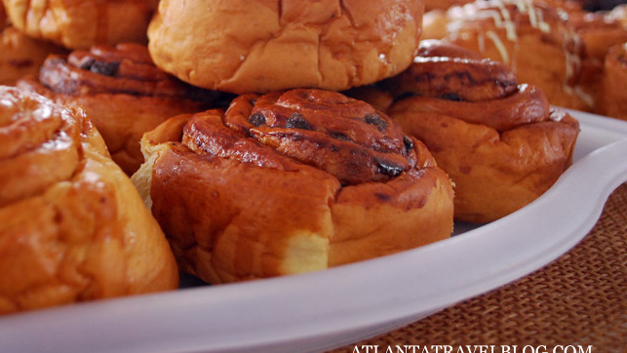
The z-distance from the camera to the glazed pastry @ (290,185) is 33.4 centimetres.
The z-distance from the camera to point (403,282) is 30.5 centimetres.
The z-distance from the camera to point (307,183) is 33.4 centimetres.
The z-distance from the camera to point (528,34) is 50.6 centimetres.
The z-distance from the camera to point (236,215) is 33.9 centimetres.
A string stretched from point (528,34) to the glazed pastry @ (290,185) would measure 22.6 centimetres.
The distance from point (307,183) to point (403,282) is 4.9 centimetres.
